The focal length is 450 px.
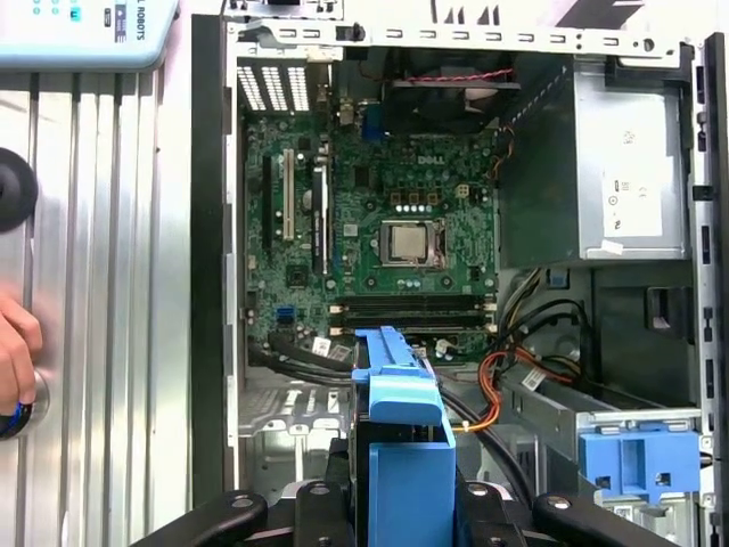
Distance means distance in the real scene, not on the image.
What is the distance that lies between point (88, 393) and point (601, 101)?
1.678 ft

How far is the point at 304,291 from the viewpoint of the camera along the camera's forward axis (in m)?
0.435

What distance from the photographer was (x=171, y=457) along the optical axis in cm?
43.9

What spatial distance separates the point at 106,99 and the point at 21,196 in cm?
12.5

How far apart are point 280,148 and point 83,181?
19.9 cm

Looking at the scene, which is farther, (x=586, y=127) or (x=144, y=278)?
(x=144, y=278)

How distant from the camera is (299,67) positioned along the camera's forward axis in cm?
34.5

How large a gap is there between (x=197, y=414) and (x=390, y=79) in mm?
257

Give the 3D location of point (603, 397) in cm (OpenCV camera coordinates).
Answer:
(19.9, 9.9, 37.4)

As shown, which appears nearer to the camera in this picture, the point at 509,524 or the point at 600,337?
the point at 509,524

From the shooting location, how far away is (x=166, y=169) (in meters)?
0.450

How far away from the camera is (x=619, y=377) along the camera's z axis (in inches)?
16.56

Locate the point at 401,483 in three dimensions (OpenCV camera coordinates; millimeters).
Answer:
(9, 49, 107)

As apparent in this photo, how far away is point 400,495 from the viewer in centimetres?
10.7

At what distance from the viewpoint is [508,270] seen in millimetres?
463

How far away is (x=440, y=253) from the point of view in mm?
442

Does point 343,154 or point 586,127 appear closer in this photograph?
point 586,127
